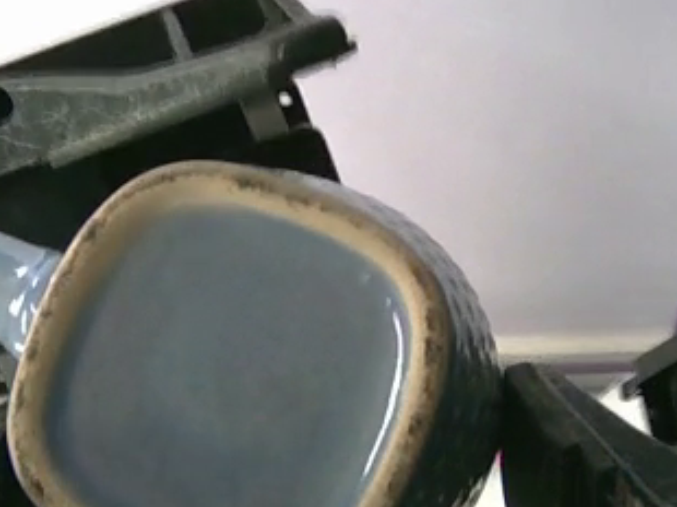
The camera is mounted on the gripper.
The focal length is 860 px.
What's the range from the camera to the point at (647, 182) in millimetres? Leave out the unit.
650

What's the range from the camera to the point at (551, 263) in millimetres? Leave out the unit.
704

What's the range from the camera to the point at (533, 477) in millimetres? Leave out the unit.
125

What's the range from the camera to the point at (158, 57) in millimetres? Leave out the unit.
194

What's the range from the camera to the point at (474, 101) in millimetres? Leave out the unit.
618

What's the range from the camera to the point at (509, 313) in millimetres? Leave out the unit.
742

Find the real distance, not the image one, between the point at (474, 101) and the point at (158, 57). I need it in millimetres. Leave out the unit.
450

